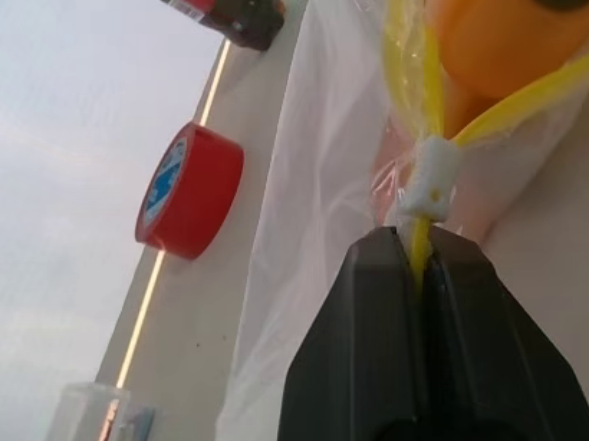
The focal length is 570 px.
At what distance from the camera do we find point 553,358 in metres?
0.06

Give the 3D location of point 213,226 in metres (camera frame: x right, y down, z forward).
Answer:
(-0.063, 0.004, 0.458)

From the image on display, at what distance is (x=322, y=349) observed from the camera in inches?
2.67

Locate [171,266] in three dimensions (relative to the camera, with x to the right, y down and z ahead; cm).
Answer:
(-11.1, 4.2, 53.7)

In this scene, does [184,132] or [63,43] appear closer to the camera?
[184,132]

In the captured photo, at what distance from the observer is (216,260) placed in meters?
0.44

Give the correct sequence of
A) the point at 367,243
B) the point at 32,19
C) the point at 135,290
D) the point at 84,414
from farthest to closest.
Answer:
the point at 32,19
the point at 135,290
the point at 84,414
the point at 367,243

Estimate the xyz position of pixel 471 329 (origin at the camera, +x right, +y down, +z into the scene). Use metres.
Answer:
(0.021, 0.013, 0.065)

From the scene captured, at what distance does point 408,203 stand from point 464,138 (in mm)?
33

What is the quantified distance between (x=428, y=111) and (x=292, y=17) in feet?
1.44

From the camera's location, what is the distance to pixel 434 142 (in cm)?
9.2

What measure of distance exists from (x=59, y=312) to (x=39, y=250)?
0.09 m

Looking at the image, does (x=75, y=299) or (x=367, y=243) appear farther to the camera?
(x=75, y=299)

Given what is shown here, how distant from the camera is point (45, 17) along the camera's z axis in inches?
31.04

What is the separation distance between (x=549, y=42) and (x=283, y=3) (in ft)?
1.51

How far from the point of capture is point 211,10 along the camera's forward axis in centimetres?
51.0

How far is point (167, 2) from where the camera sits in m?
0.51

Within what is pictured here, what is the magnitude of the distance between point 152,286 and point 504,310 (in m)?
0.52

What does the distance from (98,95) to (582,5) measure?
0.78 metres

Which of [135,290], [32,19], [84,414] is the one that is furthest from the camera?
[32,19]

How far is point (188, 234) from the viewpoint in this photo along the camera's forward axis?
46.0 centimetres

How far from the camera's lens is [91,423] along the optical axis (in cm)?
43.2
